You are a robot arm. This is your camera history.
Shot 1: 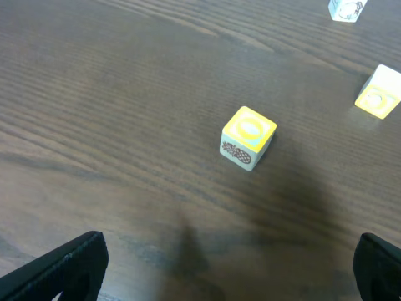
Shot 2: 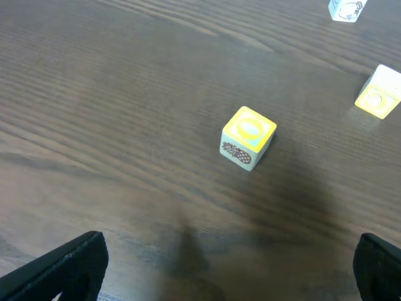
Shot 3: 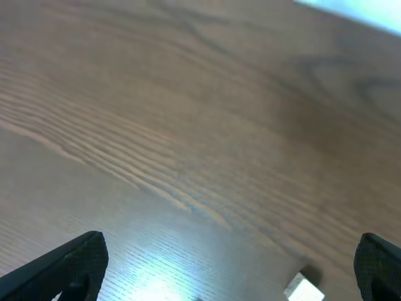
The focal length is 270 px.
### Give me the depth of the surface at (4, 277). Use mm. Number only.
67

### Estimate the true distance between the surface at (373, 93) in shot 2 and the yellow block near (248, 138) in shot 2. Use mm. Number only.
131

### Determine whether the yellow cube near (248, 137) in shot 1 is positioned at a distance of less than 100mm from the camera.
Nope.

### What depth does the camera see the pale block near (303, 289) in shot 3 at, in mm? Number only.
295

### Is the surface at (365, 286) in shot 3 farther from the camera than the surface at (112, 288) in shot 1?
Nope.

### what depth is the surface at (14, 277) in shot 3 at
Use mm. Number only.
66

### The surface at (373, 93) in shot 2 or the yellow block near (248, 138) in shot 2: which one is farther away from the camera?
surface at (373, 93) in shot 2

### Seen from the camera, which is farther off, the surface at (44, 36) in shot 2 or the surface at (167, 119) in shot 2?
surface at (44, 36) in shot 2

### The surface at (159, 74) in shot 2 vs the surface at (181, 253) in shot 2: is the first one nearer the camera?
Nope.

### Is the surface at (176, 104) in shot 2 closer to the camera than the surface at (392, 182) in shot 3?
Yep.

